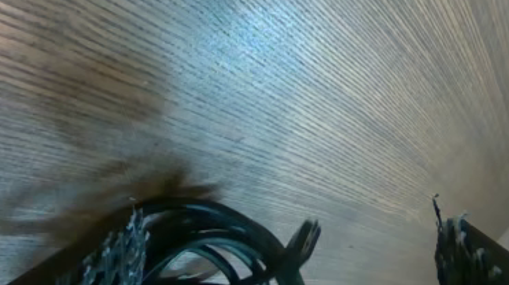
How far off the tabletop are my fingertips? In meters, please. 0.093 m
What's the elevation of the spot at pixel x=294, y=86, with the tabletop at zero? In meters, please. 0.000 m
